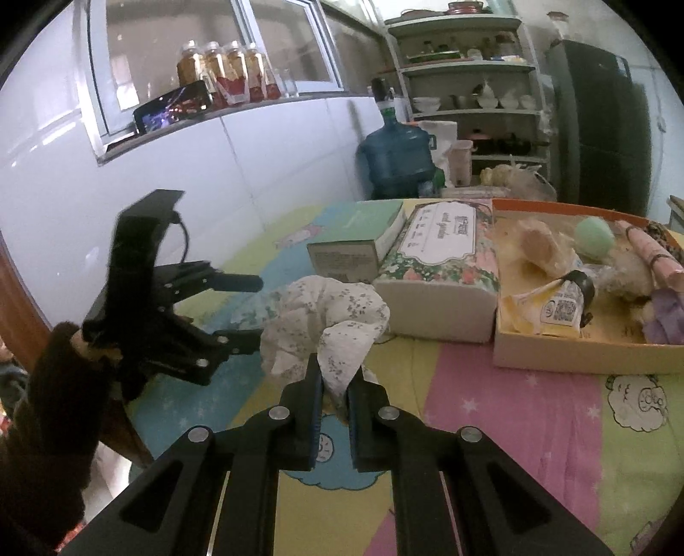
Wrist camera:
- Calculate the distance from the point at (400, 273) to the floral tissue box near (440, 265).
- 27 millimetres
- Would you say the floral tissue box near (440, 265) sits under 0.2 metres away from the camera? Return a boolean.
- true
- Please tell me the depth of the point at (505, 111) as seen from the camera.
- 1159 millimetres
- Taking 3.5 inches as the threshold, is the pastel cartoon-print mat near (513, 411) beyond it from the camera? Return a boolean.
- true
